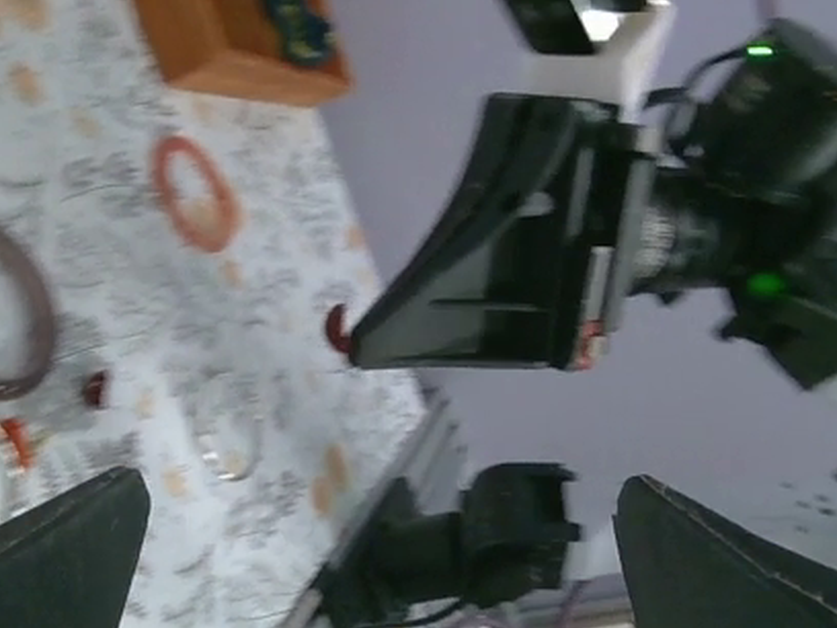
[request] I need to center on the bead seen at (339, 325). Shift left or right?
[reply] Left.
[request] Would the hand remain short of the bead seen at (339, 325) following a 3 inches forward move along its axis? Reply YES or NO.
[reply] YES.
